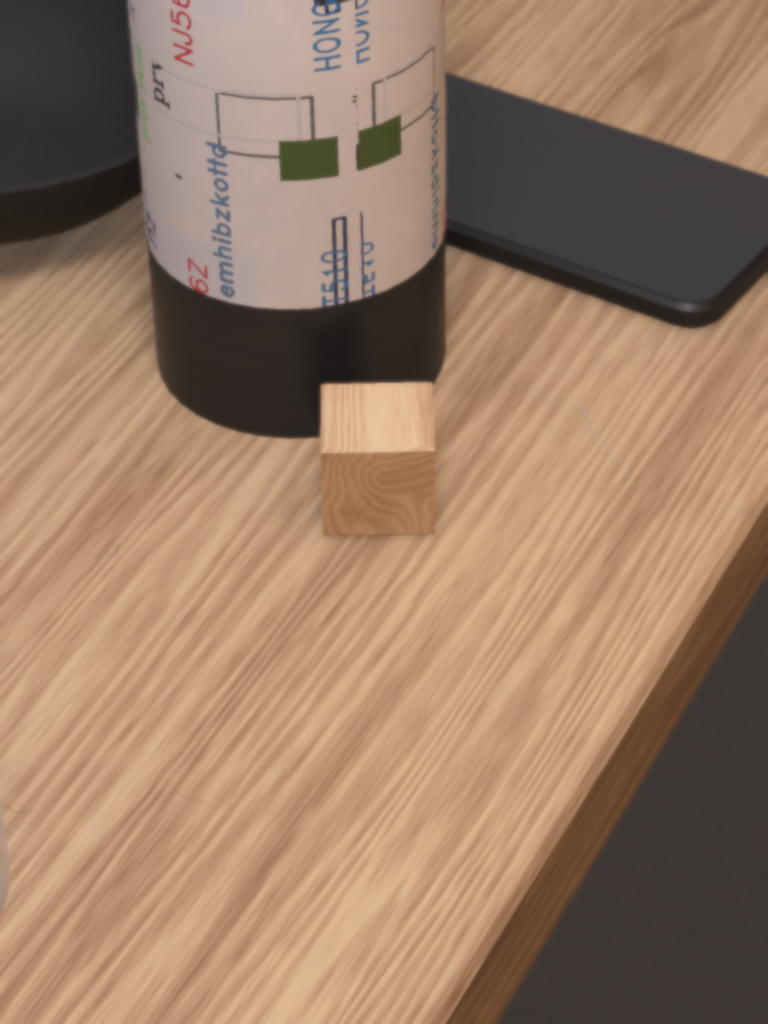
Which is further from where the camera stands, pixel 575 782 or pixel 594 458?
pixel 594 458

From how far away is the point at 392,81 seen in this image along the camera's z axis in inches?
27.34

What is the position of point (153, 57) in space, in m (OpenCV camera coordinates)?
(-0.054, -0.107, 0.697)

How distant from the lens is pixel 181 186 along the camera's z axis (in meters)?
0.713

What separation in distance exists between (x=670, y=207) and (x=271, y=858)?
0.260 meters

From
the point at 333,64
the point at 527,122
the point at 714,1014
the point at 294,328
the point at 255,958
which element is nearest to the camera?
the point at 255,958

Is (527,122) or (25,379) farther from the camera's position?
(527,122)

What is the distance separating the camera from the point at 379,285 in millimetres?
727

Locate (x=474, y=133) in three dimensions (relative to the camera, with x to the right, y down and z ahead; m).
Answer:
(0.026, -0.108, 0.845)

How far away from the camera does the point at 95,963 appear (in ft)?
2.006

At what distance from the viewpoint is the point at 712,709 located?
197.2 cm

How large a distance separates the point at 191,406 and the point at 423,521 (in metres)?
0.078

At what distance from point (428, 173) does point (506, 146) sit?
121 millimetres

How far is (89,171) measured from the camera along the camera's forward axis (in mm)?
777

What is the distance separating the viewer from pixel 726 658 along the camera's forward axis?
6.598 ft

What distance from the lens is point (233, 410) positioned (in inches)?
29.43

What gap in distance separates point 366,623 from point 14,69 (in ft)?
0.856

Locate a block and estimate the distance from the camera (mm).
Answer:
[377, 459], 702 mm
